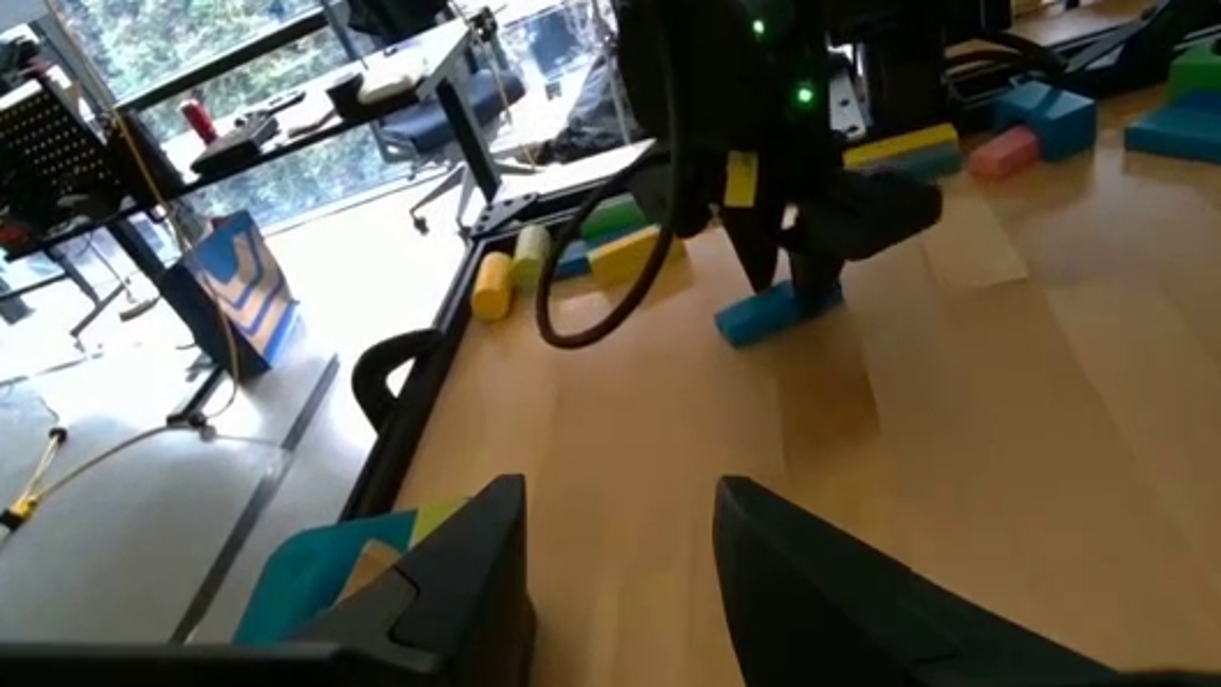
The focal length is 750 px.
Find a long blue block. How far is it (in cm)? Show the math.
Position in the image: (1053, 112)
Opposite edges: (996, 107), (1096, 137)
Apparent size = sqrt((1096 - 996)^2 + (137 - 107)^2) = 104 px
True size: about 6.7 cm
Distance = focal length * true size / apparent size = 750 * 6.7 / 104 = 48.3 cm
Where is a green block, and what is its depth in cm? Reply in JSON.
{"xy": [1203, 70], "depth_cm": 45.2}
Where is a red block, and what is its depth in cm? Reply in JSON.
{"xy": [1007, 156], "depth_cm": 48.6}
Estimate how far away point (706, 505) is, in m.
0.379
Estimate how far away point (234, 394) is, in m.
2.806
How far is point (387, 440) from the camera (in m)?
0.515
